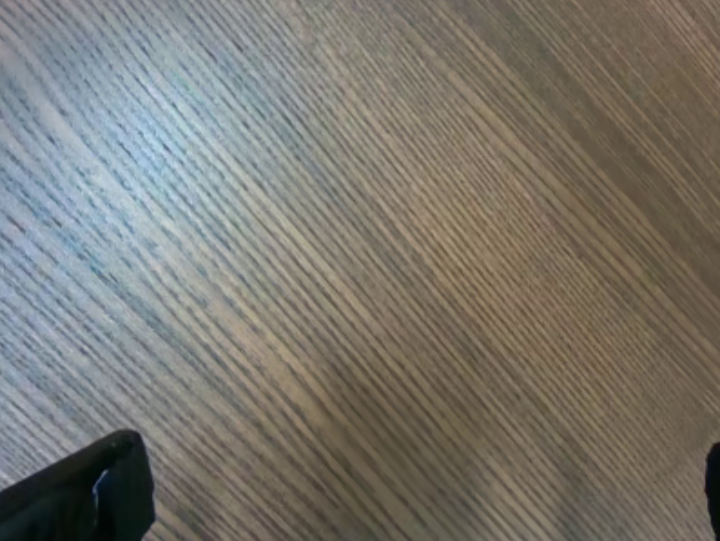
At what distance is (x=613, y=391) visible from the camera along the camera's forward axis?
0.179m

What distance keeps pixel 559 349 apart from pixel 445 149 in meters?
0.071

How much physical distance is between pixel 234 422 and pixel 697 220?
0.163 meters

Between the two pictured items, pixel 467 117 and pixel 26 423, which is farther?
pixel 467 117

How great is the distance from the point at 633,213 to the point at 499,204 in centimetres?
4.9

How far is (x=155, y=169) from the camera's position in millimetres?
162

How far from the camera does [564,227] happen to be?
0.182 metres

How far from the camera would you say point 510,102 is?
0.184 metres

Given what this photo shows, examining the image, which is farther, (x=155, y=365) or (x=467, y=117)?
(x=467, y=117)

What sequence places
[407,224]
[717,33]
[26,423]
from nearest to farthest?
[26,423], [407,224], [717,33]

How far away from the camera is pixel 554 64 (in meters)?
0.188

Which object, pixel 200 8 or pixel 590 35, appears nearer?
pixel 200 8

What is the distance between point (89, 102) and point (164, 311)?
5.7 centimetres

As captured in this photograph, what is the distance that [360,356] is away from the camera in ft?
0.546

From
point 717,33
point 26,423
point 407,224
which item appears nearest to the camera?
point 26,423

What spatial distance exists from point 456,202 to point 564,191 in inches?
1.50

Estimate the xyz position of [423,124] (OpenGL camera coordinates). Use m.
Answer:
(0.020, 0.045, -0.178)

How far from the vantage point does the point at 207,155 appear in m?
0.165

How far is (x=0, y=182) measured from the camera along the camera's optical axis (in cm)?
15.6

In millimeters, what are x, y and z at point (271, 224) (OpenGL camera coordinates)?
(-24, 13, -166)

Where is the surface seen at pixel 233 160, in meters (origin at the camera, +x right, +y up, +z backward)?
(-0.034, 0.030, -0.166)

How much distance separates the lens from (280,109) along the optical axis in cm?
17.0

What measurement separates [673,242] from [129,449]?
0.174 meters
